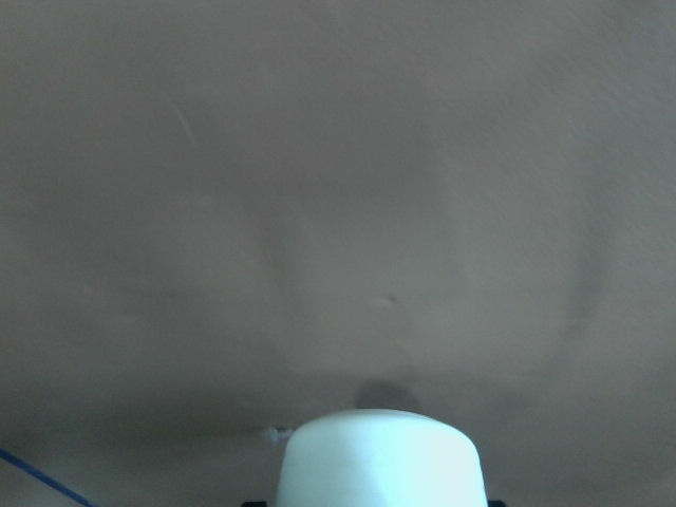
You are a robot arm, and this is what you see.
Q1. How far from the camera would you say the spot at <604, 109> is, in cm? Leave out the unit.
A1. 8.5

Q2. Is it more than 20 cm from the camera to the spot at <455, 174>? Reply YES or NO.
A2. NO

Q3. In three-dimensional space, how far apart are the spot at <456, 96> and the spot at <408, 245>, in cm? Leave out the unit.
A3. 3.9

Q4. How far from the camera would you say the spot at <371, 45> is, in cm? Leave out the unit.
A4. 7.9

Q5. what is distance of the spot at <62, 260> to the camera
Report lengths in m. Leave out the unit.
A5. 0.126

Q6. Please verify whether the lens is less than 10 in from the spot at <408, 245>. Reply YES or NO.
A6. YES

